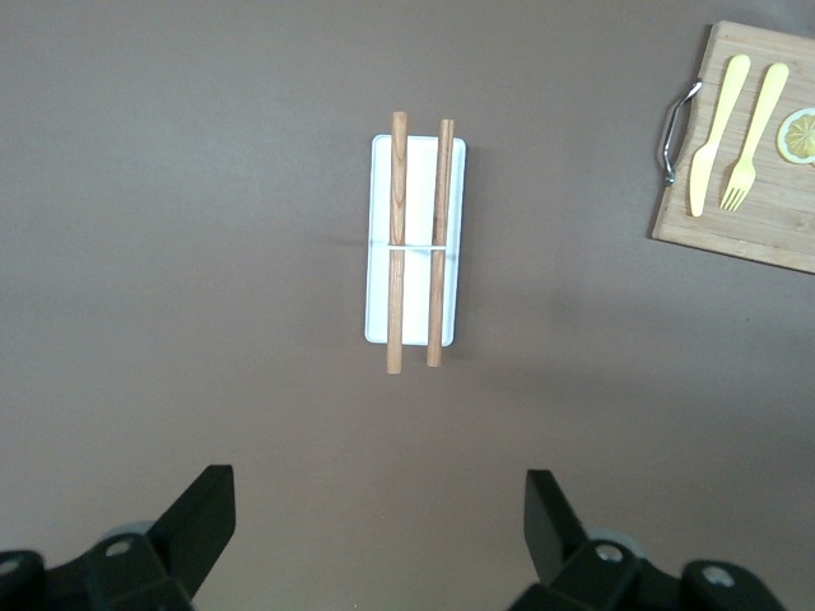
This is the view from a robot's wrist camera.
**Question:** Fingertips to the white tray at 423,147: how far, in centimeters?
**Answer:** From the end effector fingertips to the white tray at 423,147 it is 44.1 centimeters.

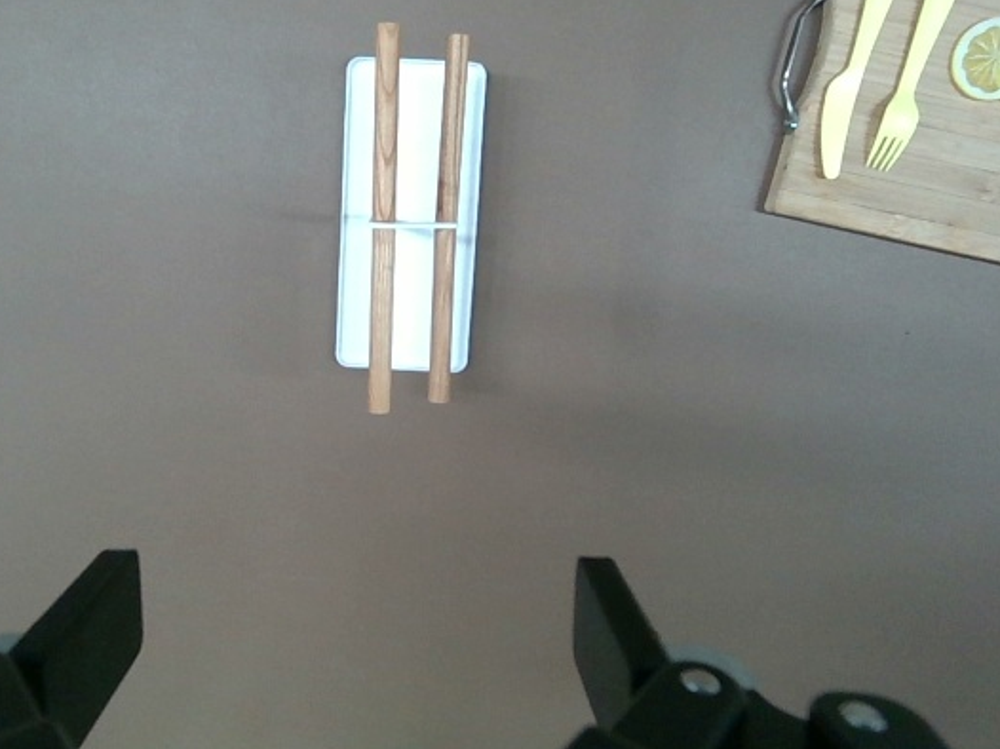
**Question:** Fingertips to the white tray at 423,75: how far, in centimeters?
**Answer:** From the end effector fingertips to the white tray at 423,75 it is 44.1 centimeters.

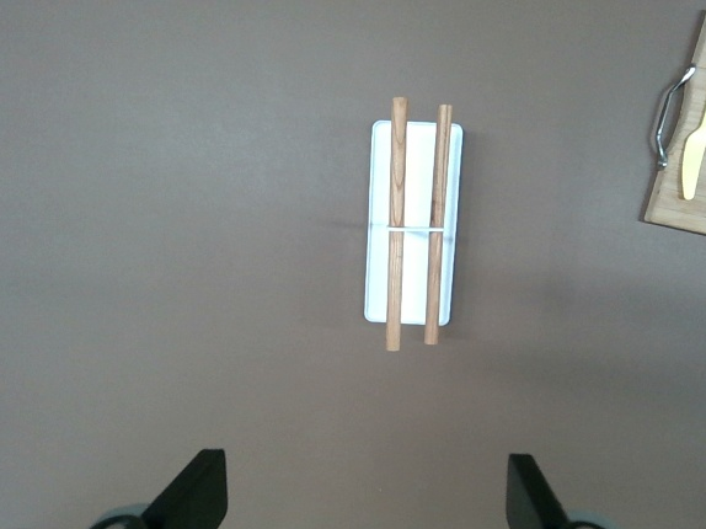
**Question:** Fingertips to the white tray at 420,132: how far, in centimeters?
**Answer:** From the end effector fingertips to the white tray at 420,132 it is 44.8 centimeters.

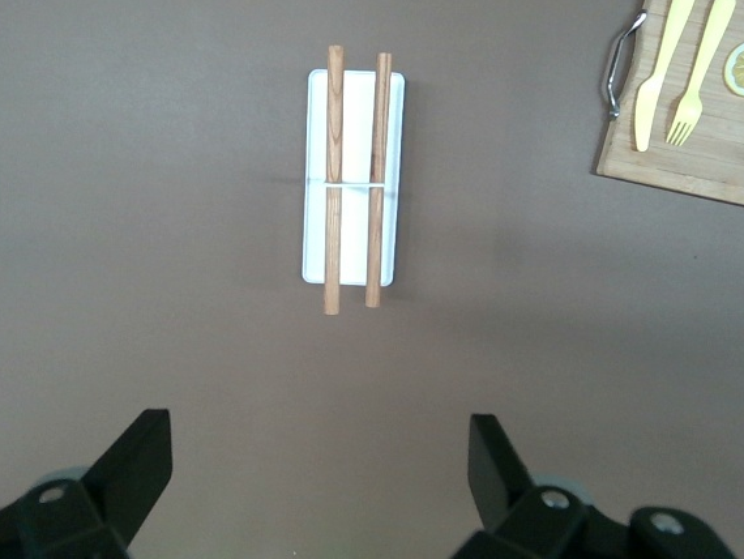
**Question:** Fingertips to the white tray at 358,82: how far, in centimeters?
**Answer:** From the end effector fingertips to the white tray at 358,82 it is 44.0 centimeters.

